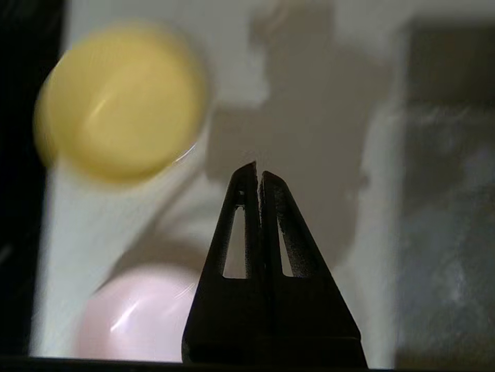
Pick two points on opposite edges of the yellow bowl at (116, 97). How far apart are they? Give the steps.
Actual span ≈ 12.2 cm
Edge pixels: (47, 78), (201, 122)
Span in pixels = √((201 − 47)² + (122 − 78)²) = 160 px
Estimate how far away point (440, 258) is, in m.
0.262
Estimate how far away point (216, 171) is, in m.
0.284
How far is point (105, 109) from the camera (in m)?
0.295
